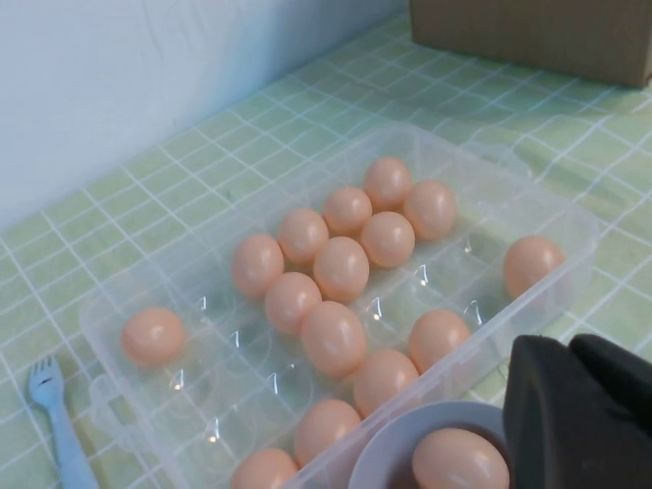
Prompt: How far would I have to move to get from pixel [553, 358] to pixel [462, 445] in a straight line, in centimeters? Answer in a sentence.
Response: The distance of pixel [553, 358] from pixel [462, 445] is about 26.1 centimeters.

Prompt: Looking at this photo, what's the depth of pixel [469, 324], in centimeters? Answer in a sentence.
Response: Looking through the camera, pixel [469, 324] is about 45.6 centimeters away.

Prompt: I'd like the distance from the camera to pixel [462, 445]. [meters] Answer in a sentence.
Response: The depth of pixel [462, 445] is 0.344 meters.

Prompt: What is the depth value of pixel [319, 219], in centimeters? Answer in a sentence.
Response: The estimated depth of pixel [319, 219] from the camera is 50.8 centimeters.

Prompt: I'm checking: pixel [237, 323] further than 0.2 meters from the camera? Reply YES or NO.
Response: YES

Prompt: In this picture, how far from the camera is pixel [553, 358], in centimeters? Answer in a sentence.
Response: The range from the camera to pixel [553, 358] is 10.1 centimeters.

